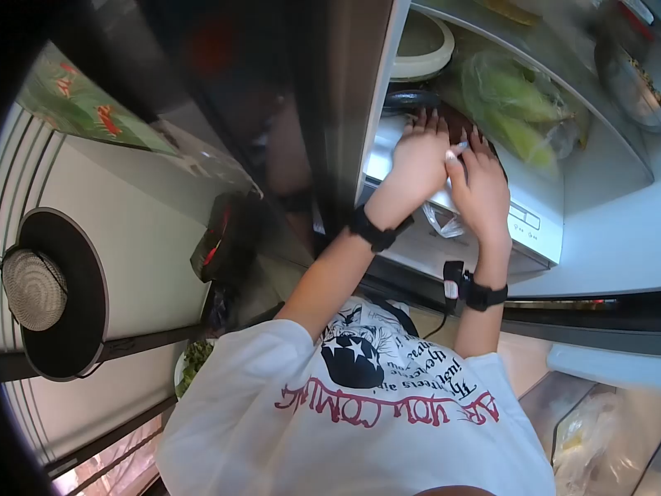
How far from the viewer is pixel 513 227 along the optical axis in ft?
1.004

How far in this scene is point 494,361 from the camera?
0.887 ft

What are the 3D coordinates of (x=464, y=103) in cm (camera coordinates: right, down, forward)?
(18.3, -21.5, 28.7)

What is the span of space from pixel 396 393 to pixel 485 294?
17.3 centimetres

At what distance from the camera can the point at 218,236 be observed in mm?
932

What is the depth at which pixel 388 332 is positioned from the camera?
34.1 cm

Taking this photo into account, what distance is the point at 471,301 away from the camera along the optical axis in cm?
30.6

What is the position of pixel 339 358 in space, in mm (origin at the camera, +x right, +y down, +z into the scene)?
(8, 121, 263)

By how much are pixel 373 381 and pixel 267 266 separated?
1089mm

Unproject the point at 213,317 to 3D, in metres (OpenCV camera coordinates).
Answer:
(-0.587, 0.330, 1.137)

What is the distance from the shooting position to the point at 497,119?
0.938 ft

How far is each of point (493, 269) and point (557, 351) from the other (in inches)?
7.23

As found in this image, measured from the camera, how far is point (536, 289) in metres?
0.364

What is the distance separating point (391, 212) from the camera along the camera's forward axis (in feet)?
0.921

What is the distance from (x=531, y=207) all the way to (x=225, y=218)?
3.075 ft

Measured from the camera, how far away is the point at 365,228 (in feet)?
0.939

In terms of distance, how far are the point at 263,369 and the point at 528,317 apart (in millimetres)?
414
